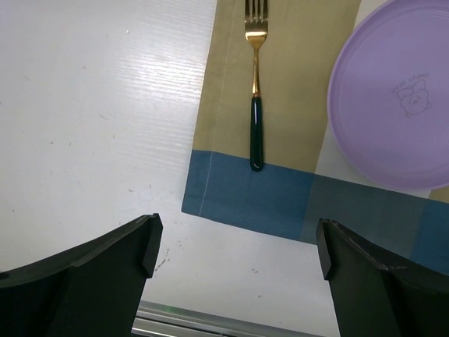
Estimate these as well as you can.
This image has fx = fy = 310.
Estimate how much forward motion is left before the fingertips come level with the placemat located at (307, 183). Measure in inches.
~6 in
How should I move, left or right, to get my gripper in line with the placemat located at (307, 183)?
right
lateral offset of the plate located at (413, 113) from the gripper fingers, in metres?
right: 0.18 m
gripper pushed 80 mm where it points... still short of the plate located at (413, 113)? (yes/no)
yes
